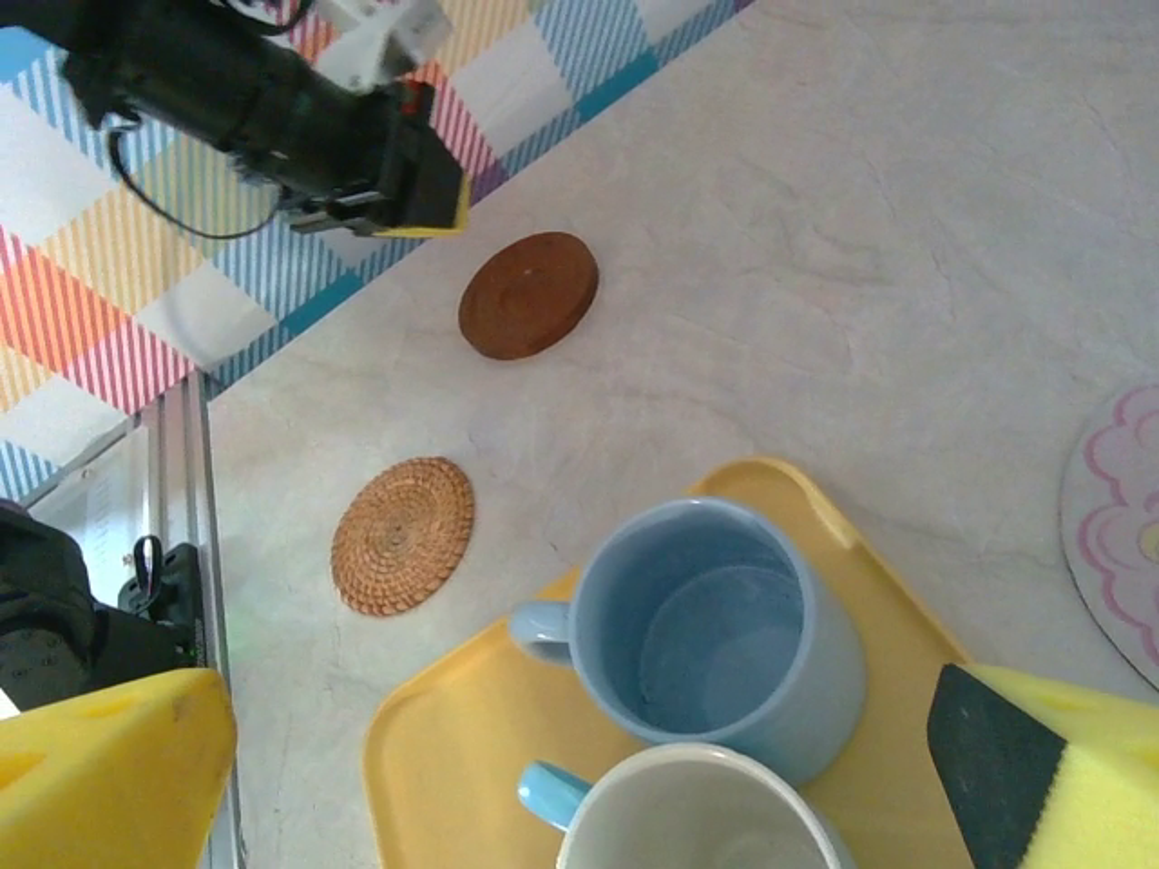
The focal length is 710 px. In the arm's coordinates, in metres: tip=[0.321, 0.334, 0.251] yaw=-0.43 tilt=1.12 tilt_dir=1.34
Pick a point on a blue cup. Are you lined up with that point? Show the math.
Blue cup: pixel (716, 634)
Spot straight below the gripper: (818, 861)
Offset right in the image ≈ -0.027 m
Offset up in the image ≈ 0.091 m
Image right, in the arm's axes = (cos(yaw), sin(yaw)) = (cos(-0.43), sin(-0.43)) = (0.909, -0.417)
Image up, in the arm's axes = (-sin(yaw), cos(yaw)) = (0.417, 0.909)
Move = offset right * image right + offset up * image up = -0.027 * (0.909, -0.417) + 0.091 * (0.417, 0.909) = (0.013, 0.094) m
Target = tip + move = (0.321, 0.334) + (0.013, 0.094) = (0.334, 0.428) m
Distance to move = sqrt(0.013^2 + 0.094^2) = 0.095 m
Lined up (within 0.02 m)? 0.095 >= 0.02, so no
